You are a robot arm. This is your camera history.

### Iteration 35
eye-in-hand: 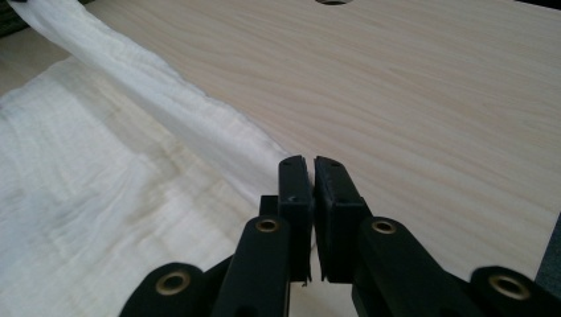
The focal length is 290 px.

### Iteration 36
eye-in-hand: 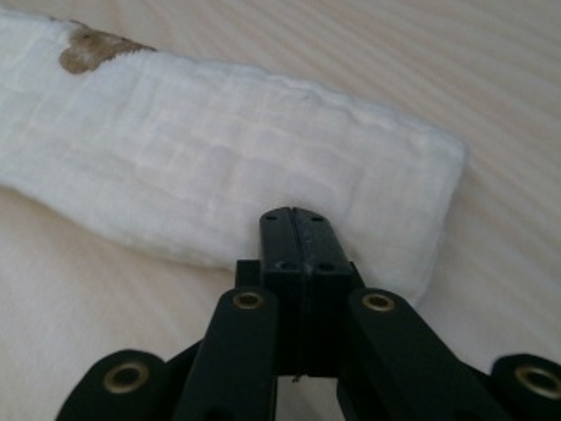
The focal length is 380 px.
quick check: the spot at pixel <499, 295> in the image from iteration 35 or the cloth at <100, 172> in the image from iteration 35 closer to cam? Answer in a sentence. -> The spot at pixel <499, 295> in the image from iteration 35 is nearer.
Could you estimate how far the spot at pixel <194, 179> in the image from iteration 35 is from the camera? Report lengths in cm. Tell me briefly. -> Approximately 18.6 centimetres.
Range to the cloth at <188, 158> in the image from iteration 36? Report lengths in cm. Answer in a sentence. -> The depth is 10.8 centimetres.
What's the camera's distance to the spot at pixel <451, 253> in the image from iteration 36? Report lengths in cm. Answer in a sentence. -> The depth is 11.9 centimetres.
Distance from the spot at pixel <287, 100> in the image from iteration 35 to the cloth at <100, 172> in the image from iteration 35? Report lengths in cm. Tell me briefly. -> Around 14.3 centimetres, point to point.
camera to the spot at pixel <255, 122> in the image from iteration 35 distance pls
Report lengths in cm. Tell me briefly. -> Somewhere near 21.3 centimetres.
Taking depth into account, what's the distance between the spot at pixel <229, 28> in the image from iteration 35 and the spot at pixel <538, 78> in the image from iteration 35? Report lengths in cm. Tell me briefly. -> Approximately 27.1 centimetres.
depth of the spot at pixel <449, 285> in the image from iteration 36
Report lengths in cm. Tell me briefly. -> 11.6 centimetres from the camera.
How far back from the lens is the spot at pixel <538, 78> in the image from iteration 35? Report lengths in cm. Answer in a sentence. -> I'd say 21.8 centimetres.
